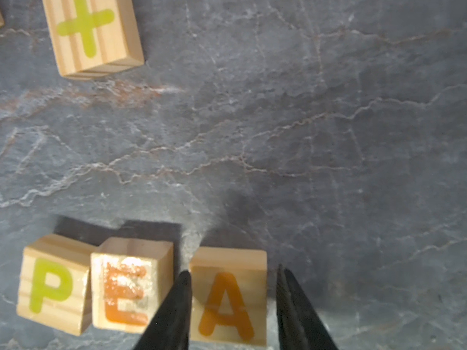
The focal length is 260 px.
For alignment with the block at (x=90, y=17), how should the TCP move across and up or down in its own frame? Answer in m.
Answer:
Left by 0.053 m and up by 0.083 m.
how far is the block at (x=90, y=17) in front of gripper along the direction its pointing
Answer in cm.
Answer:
About 4.2 cm.
